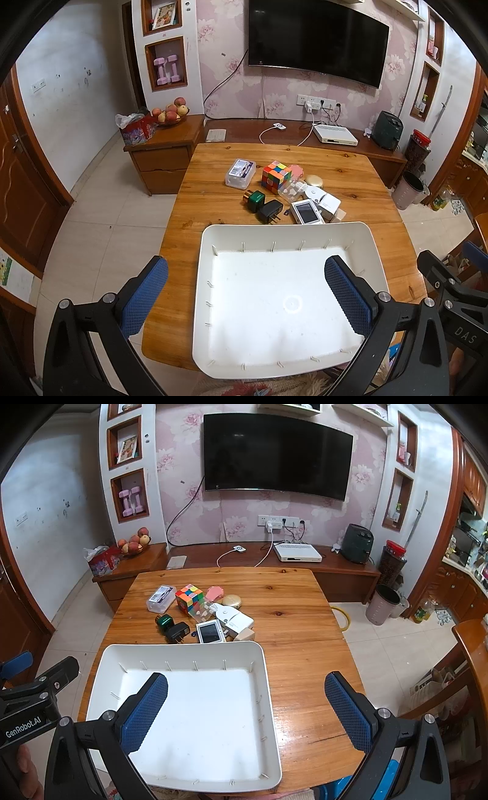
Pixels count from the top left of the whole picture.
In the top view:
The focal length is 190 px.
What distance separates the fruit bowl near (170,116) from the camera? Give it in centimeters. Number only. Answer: 103.0
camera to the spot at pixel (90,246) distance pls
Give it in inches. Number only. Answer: 40.1
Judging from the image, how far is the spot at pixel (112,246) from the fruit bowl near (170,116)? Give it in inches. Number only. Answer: 38.0
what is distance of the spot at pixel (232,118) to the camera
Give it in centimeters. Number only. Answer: 140.7
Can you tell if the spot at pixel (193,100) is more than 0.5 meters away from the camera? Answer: Yep
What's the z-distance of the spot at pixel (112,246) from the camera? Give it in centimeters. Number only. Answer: 104.1
